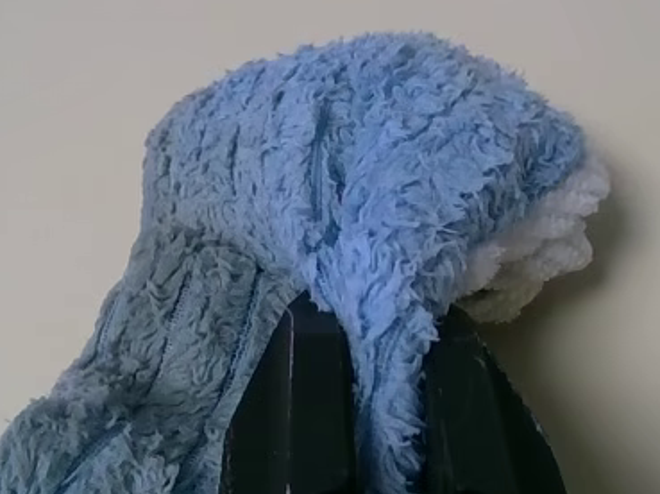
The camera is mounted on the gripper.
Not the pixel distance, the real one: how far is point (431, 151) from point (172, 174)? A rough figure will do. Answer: 5 cm
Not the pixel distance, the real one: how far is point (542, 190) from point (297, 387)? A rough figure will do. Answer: 5 cm
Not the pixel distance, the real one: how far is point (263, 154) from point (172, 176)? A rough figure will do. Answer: 2 cm
